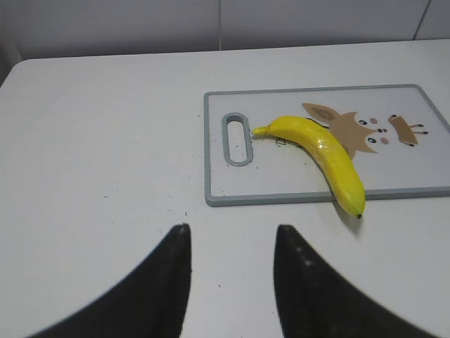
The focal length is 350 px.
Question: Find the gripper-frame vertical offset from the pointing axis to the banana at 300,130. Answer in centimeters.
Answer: Move the gripper 6.2 centimeters down.

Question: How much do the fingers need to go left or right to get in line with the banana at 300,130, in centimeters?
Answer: Best guess: 10.0 centimeters to the right.

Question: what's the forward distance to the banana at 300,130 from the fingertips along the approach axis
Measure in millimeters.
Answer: Approx. 362 millimeters.

